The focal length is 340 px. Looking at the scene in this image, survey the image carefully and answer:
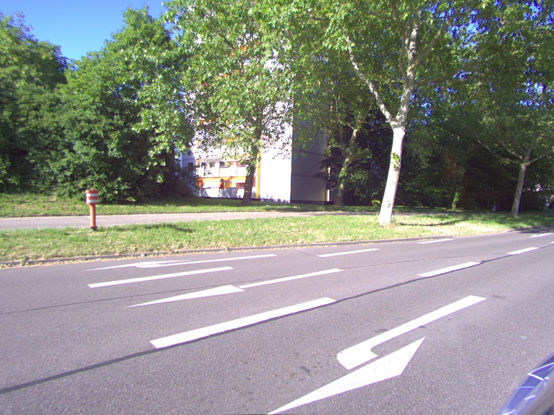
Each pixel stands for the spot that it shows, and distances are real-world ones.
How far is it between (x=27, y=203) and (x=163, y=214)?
18.8 feet

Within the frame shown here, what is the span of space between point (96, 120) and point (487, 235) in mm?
19929

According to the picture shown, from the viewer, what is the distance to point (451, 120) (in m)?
38.6

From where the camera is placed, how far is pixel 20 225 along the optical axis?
10.8 metres

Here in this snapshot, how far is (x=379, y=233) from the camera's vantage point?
14.1 m

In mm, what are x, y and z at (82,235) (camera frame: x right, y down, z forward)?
(-5500, 764, 9537)

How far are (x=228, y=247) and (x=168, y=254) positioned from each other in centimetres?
183

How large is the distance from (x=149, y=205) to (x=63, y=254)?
9615 millimetres

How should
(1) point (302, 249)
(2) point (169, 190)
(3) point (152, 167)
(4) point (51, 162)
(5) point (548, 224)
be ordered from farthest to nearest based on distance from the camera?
1. (5) point (548, 224)
2. (2) point (169, 190)
3. (3) point (152, 167)
4. (4) point (51, 162)
5. (1) point (302, 249)

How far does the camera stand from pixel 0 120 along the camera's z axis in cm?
1553

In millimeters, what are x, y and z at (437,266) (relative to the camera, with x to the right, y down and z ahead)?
(3882, 1370, 8511)

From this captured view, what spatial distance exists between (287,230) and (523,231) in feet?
49.9

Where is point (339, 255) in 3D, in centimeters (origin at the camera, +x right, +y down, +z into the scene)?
(175, 130, 978)

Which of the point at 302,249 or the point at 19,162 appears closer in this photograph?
the point at 302,249

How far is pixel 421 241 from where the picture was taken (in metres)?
13.7

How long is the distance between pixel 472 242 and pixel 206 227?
10244 mm

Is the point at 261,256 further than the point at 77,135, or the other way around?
the point at 77,135

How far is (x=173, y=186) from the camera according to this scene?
21392mm

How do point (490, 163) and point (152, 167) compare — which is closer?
point (152, 167)

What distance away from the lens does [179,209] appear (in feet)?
57.6

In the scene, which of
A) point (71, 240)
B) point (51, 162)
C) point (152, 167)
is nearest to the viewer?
point (71, 240)

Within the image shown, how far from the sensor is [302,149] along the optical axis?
40.6m

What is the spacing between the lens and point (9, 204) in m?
13.8
